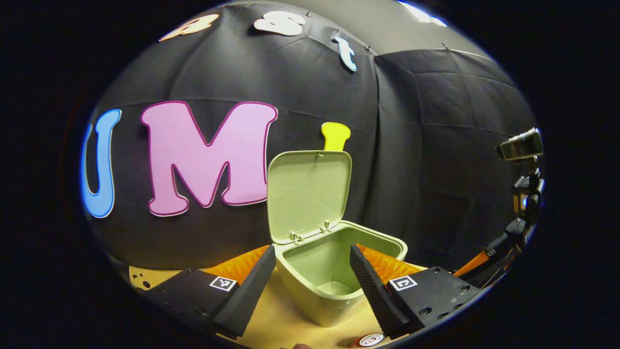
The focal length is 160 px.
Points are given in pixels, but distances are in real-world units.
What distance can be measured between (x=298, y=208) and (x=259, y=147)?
20.0cm

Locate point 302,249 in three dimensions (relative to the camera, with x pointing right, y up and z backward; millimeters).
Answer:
(-17, -183, -313)

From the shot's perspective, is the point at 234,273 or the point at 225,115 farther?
the point at 225,115

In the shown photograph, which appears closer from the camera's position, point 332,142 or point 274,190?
point 274,190

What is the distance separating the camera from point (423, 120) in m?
0.63

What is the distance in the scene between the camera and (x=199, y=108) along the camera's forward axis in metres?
0.24

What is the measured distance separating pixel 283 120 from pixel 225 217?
0.33 meters

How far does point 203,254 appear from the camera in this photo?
33.1cm

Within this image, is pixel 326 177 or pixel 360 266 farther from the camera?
pixel 326 177

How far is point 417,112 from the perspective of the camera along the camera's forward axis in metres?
0.65

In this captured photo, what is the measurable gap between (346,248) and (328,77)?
2.118 ft

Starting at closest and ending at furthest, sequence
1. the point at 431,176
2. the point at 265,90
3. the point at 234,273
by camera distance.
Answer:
the point at 234,273
the point at 265,90
the point at 431,176

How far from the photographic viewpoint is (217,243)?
1.165 feet

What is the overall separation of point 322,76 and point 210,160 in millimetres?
481

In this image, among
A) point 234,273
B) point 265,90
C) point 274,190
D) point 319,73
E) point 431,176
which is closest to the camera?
point 234,273

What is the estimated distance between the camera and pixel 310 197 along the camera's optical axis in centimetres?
29.5

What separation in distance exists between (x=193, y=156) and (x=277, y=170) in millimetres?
198

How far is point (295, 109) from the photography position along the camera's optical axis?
1.313 ft

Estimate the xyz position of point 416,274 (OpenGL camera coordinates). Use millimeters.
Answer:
(68, -70, -62)

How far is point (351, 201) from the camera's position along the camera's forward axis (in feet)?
2.30

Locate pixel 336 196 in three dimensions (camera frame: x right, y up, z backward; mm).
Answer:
(59, -47, -338)

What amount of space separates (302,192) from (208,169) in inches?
8.55

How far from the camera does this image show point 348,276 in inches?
14.64
